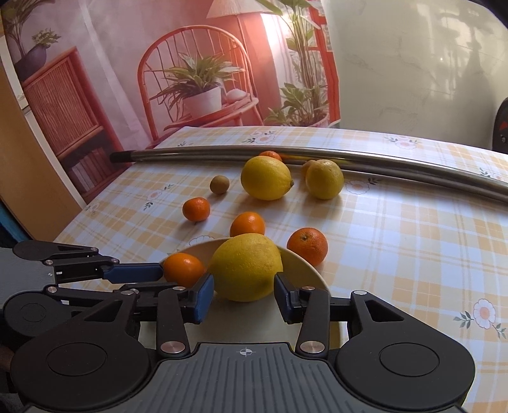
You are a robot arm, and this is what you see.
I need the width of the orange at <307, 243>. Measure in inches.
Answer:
Around 1.4 in.
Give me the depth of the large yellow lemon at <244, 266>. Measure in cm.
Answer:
Around 16.7 cm.
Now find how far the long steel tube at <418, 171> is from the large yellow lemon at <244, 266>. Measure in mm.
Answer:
Around 253 mm.
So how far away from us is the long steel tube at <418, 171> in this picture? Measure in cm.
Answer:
Around 23.6 cm.
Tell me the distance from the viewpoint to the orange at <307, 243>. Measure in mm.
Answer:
Around 199 mm.
